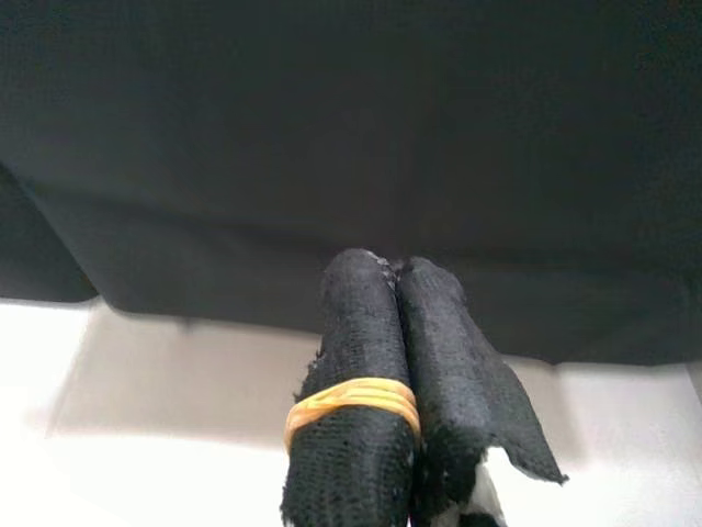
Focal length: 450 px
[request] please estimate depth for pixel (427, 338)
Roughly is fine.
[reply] 7 cm
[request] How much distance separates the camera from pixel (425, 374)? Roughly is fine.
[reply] 6 cm
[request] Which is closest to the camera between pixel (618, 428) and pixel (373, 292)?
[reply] Pixel (373, 292)
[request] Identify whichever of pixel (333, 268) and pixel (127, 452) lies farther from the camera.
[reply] Pixel (127, 452)
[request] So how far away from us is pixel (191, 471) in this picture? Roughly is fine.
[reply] 66 cm
